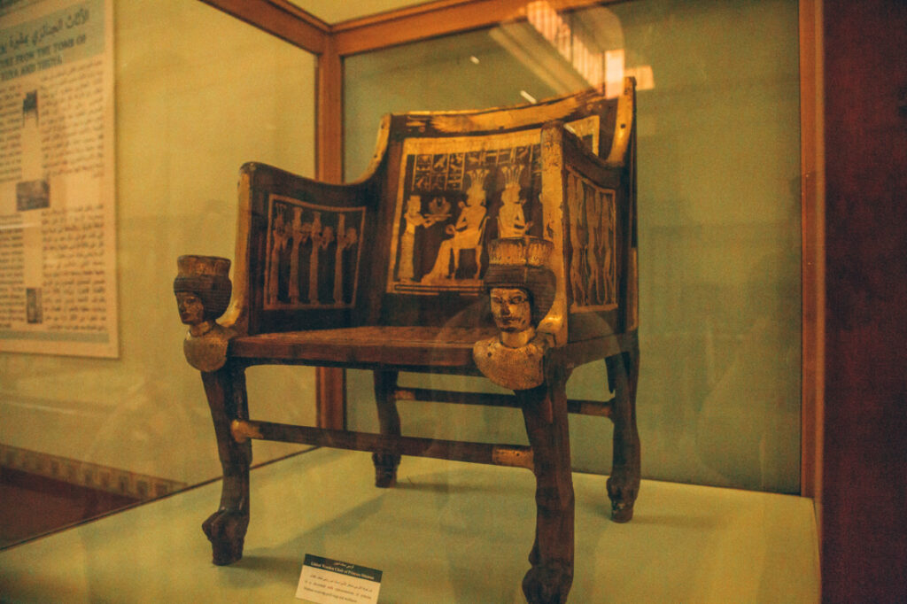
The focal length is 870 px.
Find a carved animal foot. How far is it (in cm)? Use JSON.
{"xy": [226, 534], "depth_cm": 140.1}
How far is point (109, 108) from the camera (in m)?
1.57
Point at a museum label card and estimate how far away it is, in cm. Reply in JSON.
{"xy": [337, 582], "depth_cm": 122.9}
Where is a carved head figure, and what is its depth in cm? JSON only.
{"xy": [519, 283], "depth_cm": 112.2}
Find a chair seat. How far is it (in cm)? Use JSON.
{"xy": [368, 345], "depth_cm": 127.7}
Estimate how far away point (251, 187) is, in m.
1.43
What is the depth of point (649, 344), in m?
1.83
